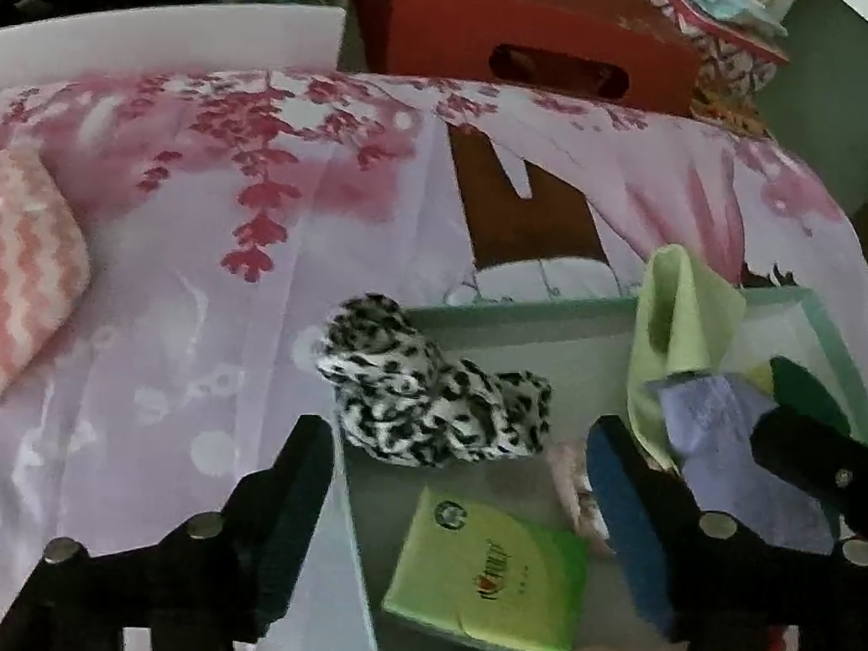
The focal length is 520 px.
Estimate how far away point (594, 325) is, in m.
0.235
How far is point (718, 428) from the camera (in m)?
0.170
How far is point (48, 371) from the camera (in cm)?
16.3
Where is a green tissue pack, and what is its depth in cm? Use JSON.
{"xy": [488, 569], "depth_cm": 14.7}
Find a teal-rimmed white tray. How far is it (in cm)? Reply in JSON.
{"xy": [518, 309], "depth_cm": 21.1}
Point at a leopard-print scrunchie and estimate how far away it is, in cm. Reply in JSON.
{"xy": [434, 397], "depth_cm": 14.9}
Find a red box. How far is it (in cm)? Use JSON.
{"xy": [518, 11], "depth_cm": 39.1}
